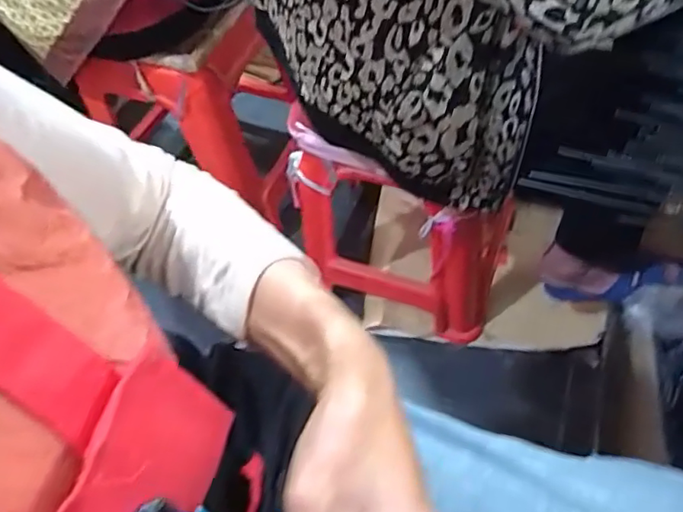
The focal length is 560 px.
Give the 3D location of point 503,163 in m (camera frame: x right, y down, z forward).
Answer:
(0.209, -0.118, 0.695)

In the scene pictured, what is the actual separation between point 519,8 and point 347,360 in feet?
1.189

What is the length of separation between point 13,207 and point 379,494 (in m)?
0.170

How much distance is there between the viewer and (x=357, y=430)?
0.242 metres

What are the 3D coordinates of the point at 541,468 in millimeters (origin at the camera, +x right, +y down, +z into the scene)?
(137, 144, 364)

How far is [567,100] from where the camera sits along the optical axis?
68.6 centimetres

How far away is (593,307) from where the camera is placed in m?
1.081

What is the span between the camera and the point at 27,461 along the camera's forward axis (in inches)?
7.52

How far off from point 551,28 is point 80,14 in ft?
2.266

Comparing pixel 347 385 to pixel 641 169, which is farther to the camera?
pixel 641 169

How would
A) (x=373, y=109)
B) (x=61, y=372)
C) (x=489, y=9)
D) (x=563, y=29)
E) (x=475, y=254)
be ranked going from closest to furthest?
1. (x=61, y=372)
2. (x=563, y=29)
3. (x=489, y=9)
4. (x=373, y=109)
5. (x=475, y=254)

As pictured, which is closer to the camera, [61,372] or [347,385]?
[61,372]

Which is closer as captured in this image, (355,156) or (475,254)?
(355,156)

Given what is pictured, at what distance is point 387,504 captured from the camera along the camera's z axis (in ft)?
0.739

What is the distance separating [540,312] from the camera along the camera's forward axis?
1.133m

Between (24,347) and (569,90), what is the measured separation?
66.5cm

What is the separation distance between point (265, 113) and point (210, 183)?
124.1cm

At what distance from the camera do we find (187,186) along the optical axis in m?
0.401

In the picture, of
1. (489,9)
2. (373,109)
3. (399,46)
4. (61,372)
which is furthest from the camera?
(373,109)

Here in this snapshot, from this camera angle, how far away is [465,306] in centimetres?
109.8

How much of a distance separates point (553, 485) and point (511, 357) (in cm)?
76.6

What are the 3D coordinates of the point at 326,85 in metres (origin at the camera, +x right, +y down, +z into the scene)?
(-0.014, -0.214, 0.714)

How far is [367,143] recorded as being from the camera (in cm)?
76.7
